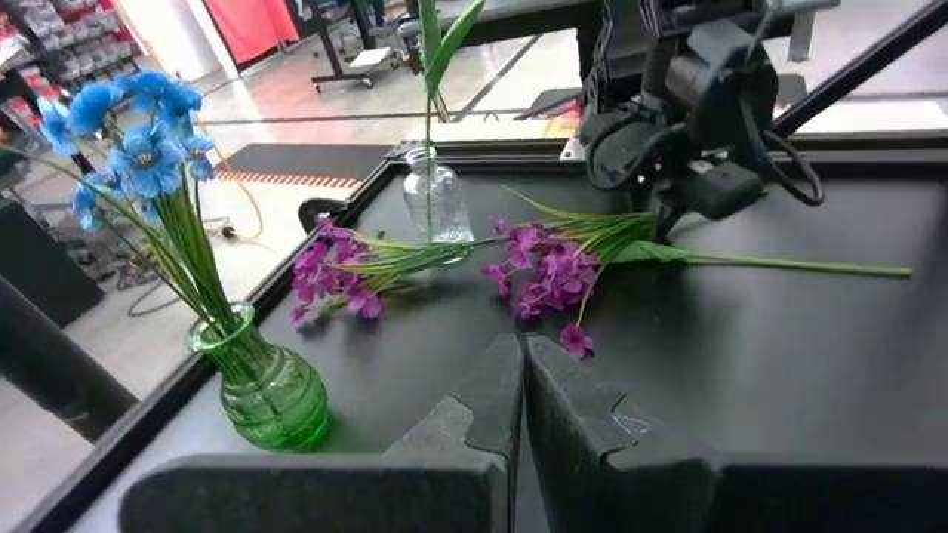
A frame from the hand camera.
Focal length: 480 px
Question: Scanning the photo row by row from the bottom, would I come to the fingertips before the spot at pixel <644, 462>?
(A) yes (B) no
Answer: (B)

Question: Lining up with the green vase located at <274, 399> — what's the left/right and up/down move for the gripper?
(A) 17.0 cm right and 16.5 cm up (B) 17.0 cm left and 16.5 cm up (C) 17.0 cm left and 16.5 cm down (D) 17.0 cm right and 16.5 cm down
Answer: (C)

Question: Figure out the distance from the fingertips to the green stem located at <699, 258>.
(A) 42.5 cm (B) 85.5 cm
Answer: (A)

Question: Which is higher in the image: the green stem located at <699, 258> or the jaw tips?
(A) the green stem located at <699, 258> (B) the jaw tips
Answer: (A)

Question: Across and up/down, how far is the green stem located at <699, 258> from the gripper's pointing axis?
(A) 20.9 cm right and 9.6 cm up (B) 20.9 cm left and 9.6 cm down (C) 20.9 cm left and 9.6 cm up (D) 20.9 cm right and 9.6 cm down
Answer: (D)

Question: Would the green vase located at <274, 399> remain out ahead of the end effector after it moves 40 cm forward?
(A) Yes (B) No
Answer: (B)

